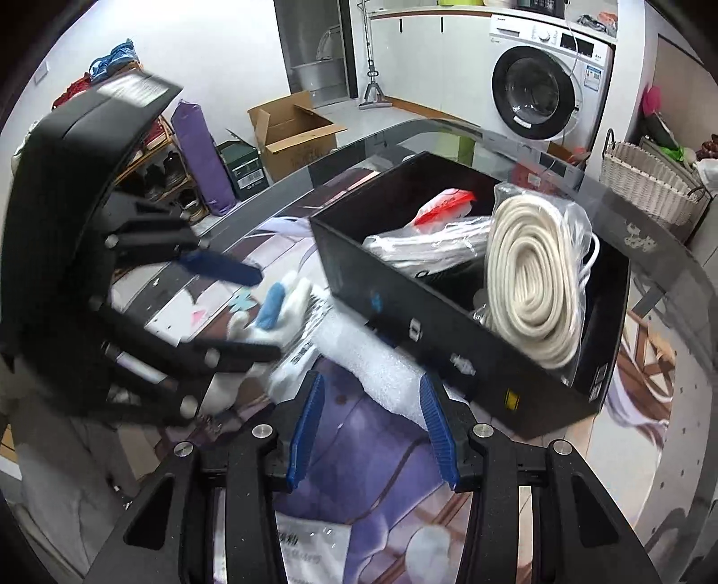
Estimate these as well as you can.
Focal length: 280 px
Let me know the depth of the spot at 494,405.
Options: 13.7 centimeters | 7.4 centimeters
13.7 centimeters
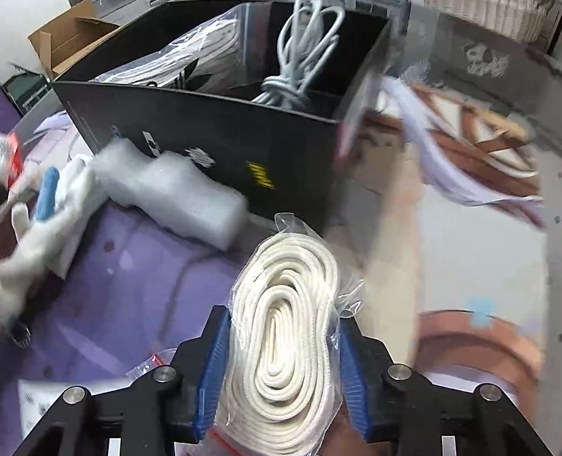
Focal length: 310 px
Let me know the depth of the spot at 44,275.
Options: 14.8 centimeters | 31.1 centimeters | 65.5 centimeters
14.8 centimeters
